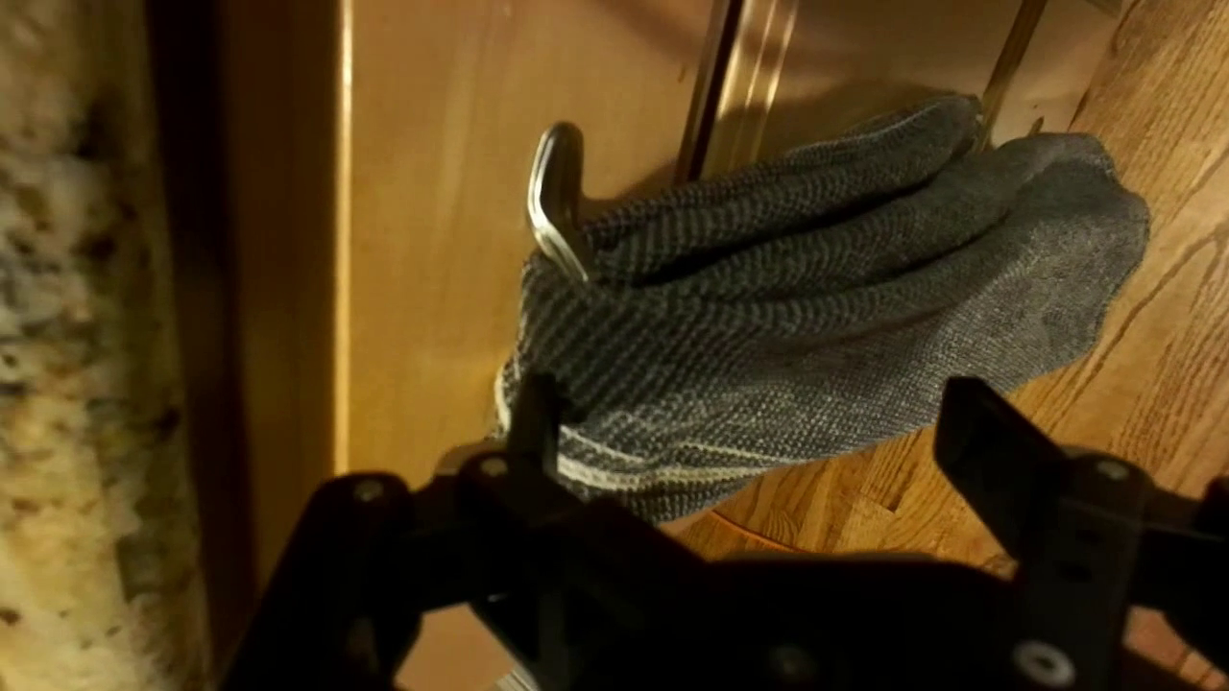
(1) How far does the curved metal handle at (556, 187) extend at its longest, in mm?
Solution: approx. 35 mm
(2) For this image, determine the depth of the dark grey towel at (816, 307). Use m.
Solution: approx. 0.20 m
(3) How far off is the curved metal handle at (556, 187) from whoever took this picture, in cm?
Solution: approx. 18 cm
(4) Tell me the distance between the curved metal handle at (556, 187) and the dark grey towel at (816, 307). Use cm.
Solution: approx. 8 cm
